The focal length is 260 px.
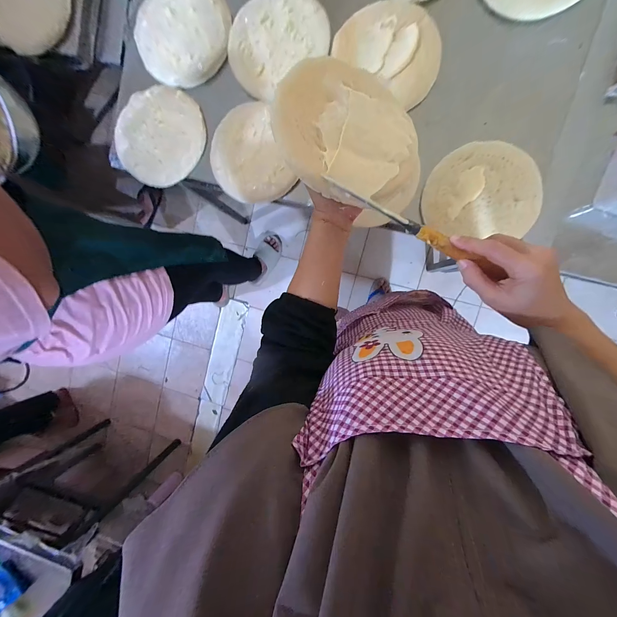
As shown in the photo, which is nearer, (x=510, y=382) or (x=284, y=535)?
(x=284, y=535)

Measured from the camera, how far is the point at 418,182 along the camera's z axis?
0.497 meters

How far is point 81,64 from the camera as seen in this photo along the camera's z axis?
616 millimetres

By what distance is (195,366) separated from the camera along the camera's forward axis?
5.234 ft

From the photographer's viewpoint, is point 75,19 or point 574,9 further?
point 75,19

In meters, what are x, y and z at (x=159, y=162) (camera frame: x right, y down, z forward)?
(-0.324, -0.316, 0.561)

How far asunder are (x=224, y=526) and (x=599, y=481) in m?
0.196

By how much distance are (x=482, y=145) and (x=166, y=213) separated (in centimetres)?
145.0

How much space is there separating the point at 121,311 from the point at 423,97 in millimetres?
733

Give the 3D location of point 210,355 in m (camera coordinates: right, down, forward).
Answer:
(-0.577, 0.280, 1.527)

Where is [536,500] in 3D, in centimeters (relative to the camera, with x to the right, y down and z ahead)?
(11.7, 9.9, 13.4)

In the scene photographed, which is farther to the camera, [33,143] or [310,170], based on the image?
[33,143]

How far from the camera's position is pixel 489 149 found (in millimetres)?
473

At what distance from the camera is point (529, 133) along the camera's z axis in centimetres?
46.9

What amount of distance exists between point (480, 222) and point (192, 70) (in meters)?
0.664

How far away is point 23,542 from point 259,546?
1.581m

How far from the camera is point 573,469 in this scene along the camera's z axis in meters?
0.139

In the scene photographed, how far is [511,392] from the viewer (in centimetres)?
18.5

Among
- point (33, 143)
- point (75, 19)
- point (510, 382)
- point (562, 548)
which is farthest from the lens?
point (75, 19)

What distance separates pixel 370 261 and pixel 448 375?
45.12 inches

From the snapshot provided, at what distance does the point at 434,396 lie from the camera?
0.179m

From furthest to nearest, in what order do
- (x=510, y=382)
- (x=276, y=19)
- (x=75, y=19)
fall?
(x=75, y=19) → (x=276, y=19) → (x=510, y=382)

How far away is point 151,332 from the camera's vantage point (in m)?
0.630
